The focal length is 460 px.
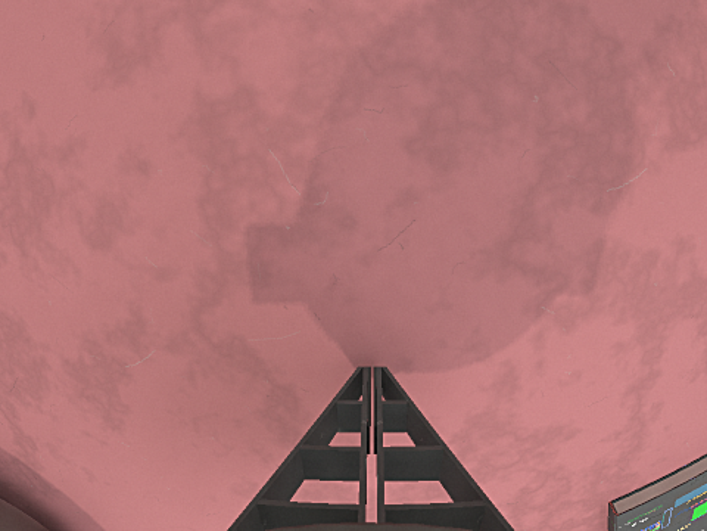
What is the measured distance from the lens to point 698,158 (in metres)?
0.120

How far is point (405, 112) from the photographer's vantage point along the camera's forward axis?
11.8 centimetres

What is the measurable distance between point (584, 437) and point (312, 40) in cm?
17.8

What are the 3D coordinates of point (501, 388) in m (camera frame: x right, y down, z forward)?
(0.053, 0.044, 0.154)

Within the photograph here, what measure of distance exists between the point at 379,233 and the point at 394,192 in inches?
0.51

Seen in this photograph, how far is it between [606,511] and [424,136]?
208mm

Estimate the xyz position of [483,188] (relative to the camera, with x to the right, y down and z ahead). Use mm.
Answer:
(37, -22, 126)

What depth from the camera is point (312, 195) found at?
0.418ft

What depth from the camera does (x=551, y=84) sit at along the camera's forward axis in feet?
0.373

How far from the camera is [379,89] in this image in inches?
4.56

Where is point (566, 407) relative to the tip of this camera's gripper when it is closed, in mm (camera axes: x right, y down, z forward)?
(76, 18, 13)

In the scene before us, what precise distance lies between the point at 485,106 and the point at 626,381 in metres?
0.120

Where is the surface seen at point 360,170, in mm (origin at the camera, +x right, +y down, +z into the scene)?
(2, -26, 125)

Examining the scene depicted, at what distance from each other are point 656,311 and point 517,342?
56mm

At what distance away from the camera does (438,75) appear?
11.4 centimetres

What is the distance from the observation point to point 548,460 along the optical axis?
0.557ft

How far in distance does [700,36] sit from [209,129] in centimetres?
15.6

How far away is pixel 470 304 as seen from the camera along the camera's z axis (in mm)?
140

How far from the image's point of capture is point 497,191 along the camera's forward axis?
0.126 meters
